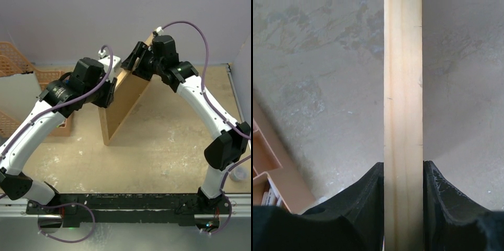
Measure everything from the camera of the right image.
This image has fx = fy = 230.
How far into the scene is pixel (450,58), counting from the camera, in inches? 17.3 in.
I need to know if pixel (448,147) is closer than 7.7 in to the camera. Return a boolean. False
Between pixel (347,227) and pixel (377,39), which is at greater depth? Pixel (377,39).
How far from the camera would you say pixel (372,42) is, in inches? 18.2 in.
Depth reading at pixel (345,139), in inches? 18.1 in.
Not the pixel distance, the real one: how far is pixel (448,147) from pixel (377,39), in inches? 10.3 in.
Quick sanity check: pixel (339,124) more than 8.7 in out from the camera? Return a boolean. True
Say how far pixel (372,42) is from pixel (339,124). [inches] 7.1 in.
